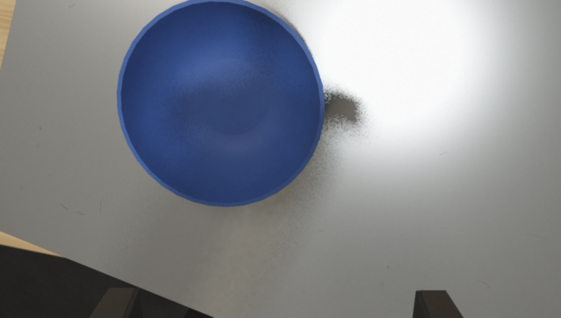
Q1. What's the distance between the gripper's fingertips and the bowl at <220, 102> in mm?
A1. 292

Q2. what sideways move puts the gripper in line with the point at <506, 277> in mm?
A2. right by 176

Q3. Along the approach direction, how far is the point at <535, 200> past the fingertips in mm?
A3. 254

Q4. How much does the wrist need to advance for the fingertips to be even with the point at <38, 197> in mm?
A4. 295

